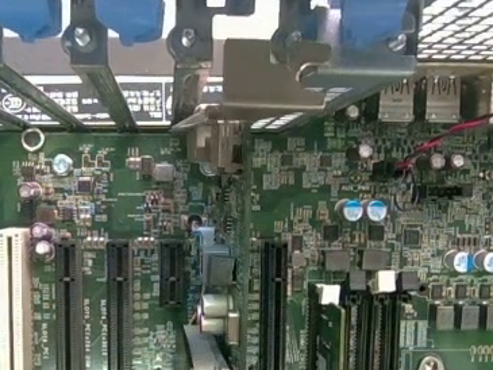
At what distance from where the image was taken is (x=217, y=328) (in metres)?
0.167

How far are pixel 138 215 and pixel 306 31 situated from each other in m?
0.122

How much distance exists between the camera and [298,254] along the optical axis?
0.710 feet

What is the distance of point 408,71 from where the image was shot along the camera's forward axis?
111 millimetres

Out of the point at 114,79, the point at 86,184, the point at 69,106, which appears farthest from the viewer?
the point at 86,184

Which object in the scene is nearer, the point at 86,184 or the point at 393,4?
the point at 393,4

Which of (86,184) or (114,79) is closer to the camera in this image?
(114,79)

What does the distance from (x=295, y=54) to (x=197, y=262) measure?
0.394 ft

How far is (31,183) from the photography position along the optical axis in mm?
199

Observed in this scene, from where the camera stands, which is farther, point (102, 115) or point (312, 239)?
point (312, 239)

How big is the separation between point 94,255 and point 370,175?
115 mm

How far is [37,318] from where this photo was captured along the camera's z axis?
0.201 m

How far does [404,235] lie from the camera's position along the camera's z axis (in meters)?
0.224

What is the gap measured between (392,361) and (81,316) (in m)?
0.128

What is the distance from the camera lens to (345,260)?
21.7cm

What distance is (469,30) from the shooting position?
0.154 meters

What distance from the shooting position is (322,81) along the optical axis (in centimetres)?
11.6

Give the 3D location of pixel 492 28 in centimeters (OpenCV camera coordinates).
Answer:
(6.5, -4.1, 15.3)

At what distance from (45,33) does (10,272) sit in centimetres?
12.4

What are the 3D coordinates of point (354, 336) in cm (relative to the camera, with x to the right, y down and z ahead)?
(4.4, 6.2, 21.8)

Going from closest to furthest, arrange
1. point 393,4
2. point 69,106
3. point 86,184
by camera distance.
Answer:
point 393,4 → point 69,106 → point 86,184

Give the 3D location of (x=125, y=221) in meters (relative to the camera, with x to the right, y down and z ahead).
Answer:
(-0.048, 0.014, 0.207)

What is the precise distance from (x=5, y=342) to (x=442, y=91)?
19.0 cm
